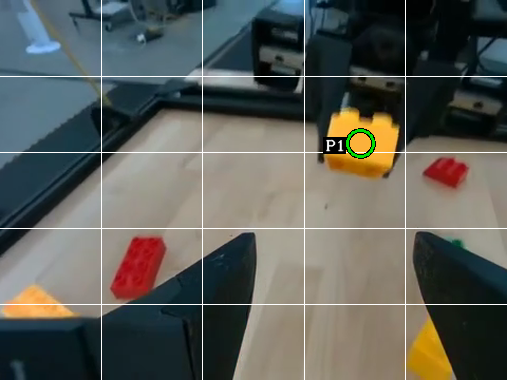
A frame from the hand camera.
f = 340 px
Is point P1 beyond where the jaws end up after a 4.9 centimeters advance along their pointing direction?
Yes.

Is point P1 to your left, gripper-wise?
No.

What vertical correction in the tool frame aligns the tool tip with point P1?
Up: 2.0 centimeters.

